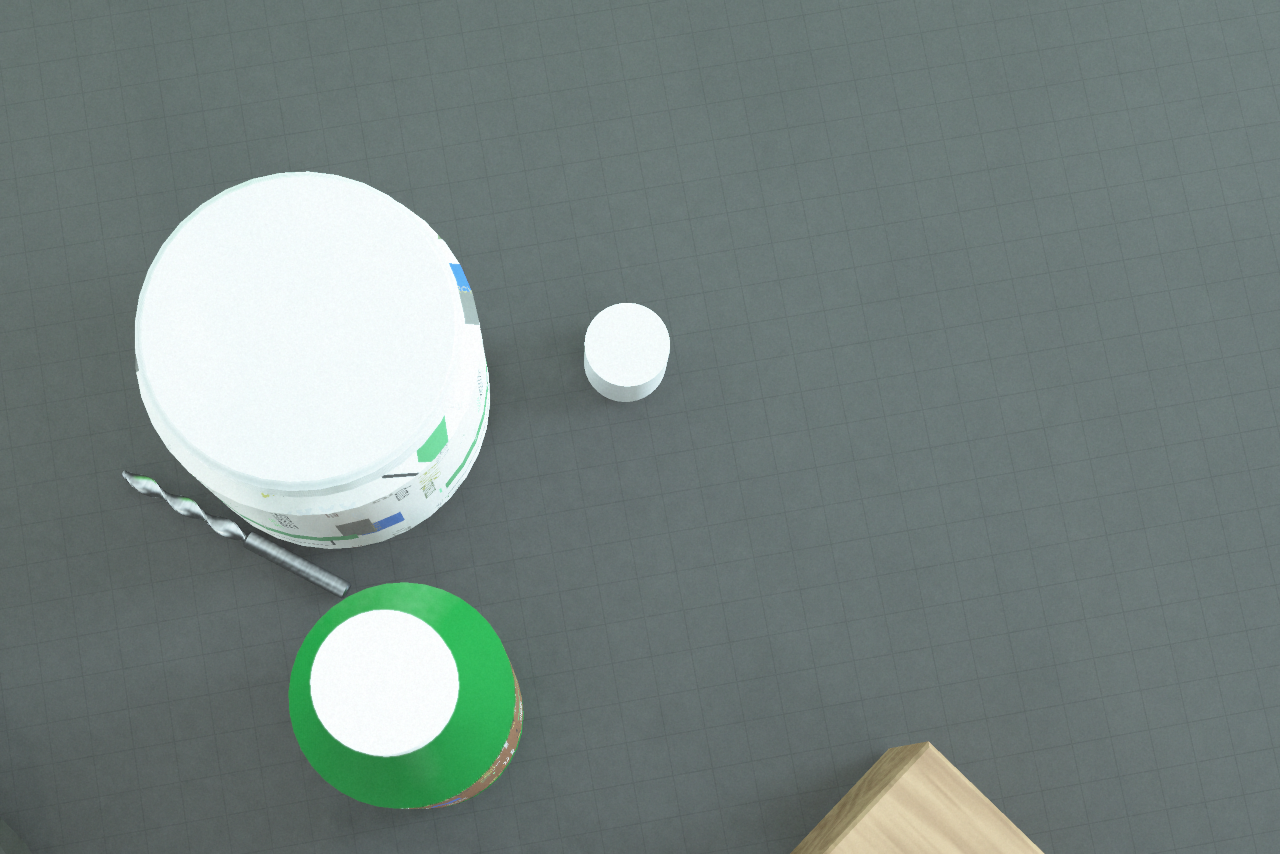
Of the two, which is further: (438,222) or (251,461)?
(438,222)

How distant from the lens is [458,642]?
472 millimetres

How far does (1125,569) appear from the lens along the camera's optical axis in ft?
2.024

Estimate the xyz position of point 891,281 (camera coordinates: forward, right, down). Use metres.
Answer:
(0.630, 0.075, -0.043)

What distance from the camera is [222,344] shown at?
521mm

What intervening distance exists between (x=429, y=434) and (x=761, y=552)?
0.126m

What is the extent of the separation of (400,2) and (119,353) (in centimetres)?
13.5

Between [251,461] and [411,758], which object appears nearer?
[411,758]

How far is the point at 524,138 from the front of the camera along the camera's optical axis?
634 millimetres

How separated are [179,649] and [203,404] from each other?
0.112 metres

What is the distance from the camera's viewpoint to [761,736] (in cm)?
60.5

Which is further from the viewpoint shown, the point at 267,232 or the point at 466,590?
the point at 466,590

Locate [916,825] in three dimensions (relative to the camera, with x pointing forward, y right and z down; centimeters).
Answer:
(53.4, 7.0, 10.0)

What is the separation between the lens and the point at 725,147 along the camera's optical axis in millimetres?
635

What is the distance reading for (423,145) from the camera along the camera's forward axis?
2.074 ft

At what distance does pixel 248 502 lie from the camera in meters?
0.534

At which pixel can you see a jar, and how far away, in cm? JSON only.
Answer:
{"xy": [314, 359], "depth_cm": 52.1}

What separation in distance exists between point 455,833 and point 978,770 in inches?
5.89
